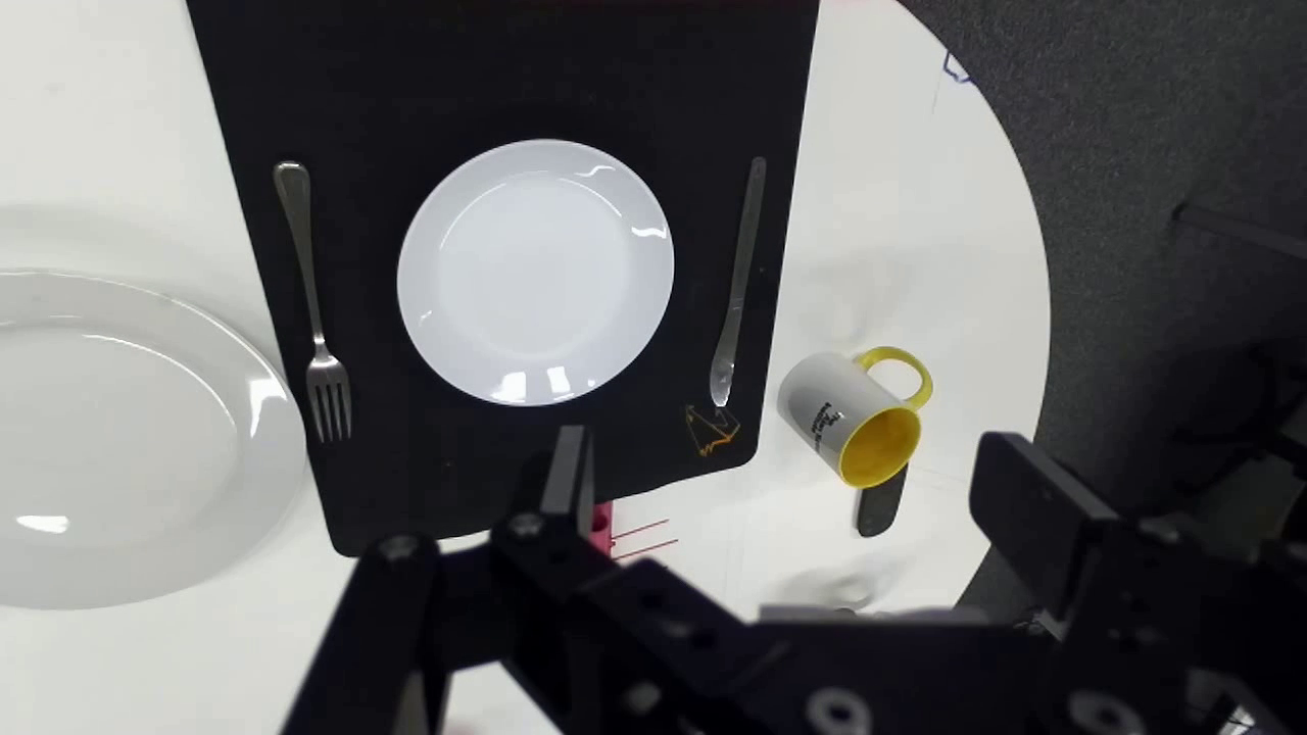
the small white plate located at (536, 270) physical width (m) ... 0.190
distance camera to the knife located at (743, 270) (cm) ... 54.9
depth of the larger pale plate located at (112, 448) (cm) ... 43.3
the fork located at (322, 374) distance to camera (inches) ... 18.1
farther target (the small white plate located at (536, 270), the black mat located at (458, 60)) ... small white plate
